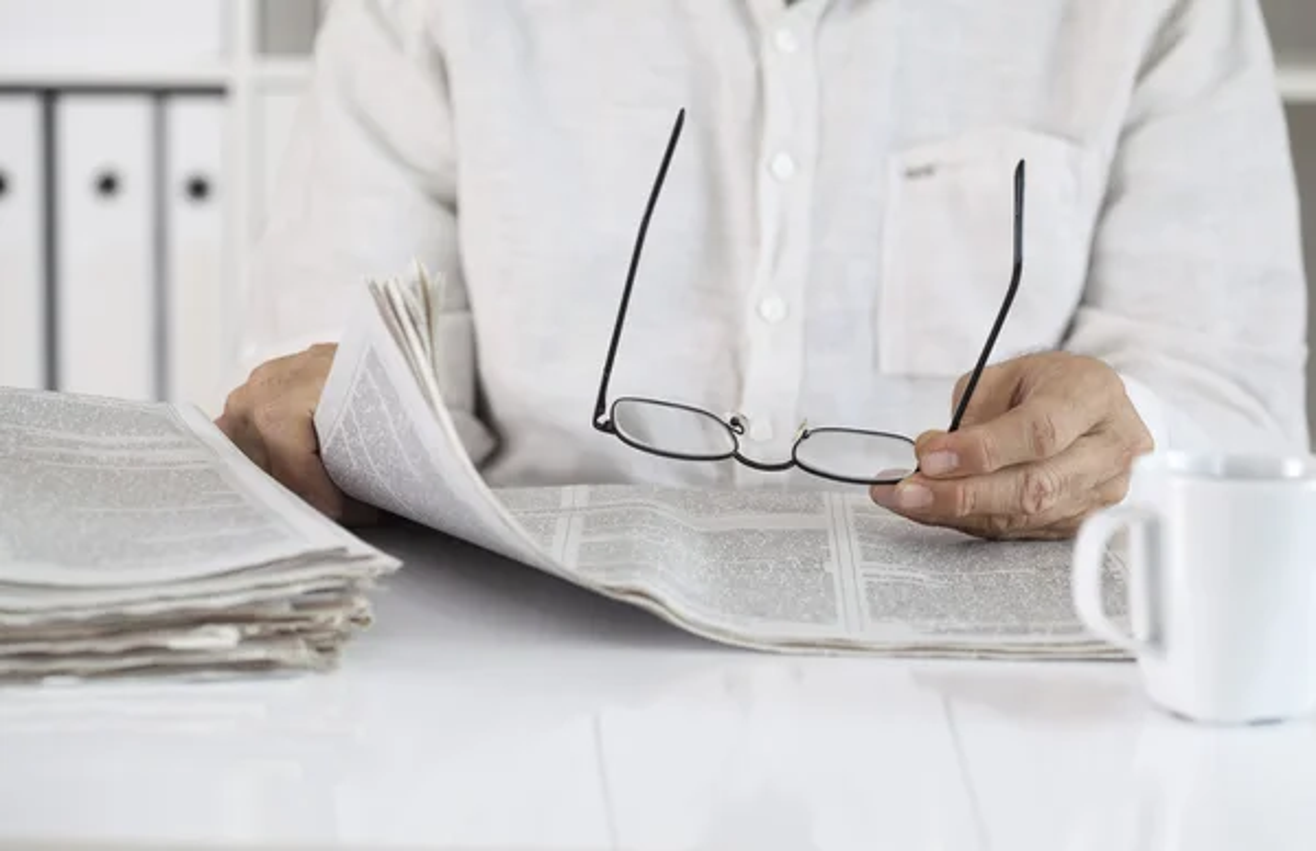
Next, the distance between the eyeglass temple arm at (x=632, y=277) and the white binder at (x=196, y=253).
roughly 26.5 in
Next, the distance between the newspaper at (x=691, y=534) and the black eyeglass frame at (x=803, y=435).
roughly 3.1 in
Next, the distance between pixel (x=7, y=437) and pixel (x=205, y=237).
roughly 27.8 in
